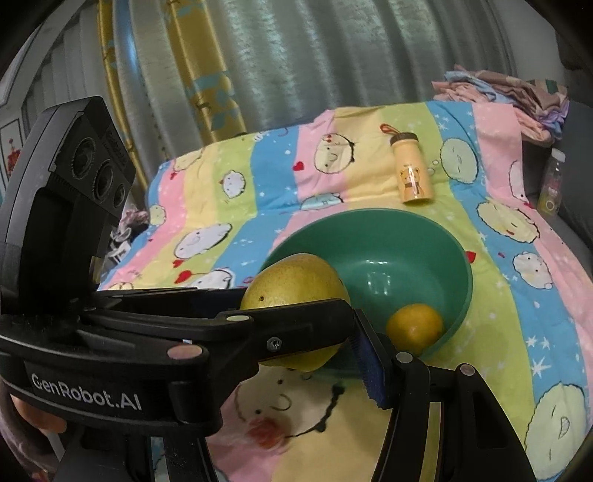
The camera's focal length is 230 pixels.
I want to know how far the spot at [401, 79] is from the camera. Measure in centimetres. Spell it out. Answer: sixty-six centimetres
I want to know how far the spot at [295, 189] is from the camera. Measure in centimetres. Spell it out. Answer: fifty-four centimetres
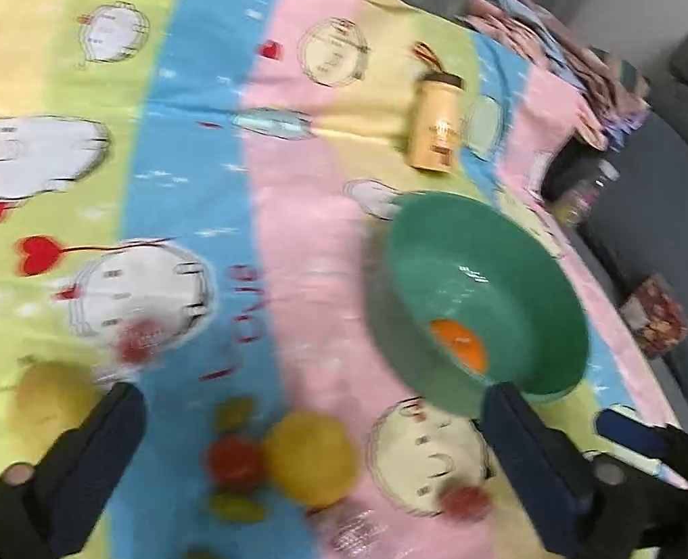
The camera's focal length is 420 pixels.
I want to know how far the spot at [362, 103] is from the camera. Measure in centimetres. Spell it out. Answer: fifty-three centimetres
I want to know how far the spot at [570, 388] is from the camera. Measure in centimetres. Spell it out. Answer: twenty-seven centimetres
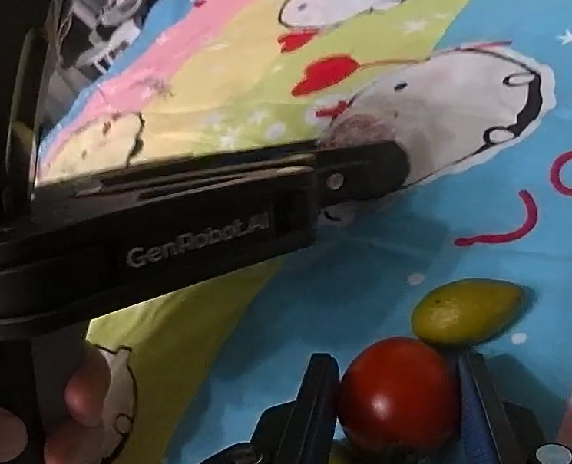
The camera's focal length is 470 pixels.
I want to know how far the spot at [257, 412] is from the camera. Measure in centimetres. Spell it out. Answer: fifteen centimetres
I want to know how far the spot at [265, 197] is from the camera. Measure in centimetres. Spell it out. Answer: ten centimetres
